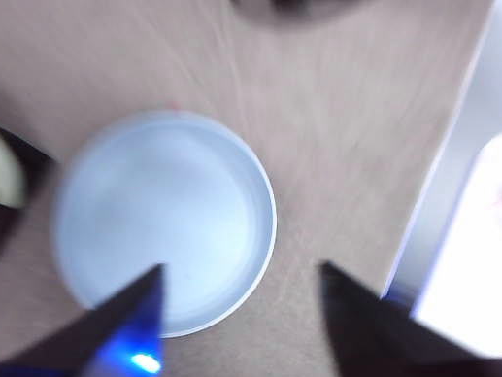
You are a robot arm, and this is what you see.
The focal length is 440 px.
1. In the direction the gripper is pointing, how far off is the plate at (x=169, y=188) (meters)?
0.286 meters
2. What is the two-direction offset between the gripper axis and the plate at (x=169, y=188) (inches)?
2.8 inches to the left and 3.0 inches down
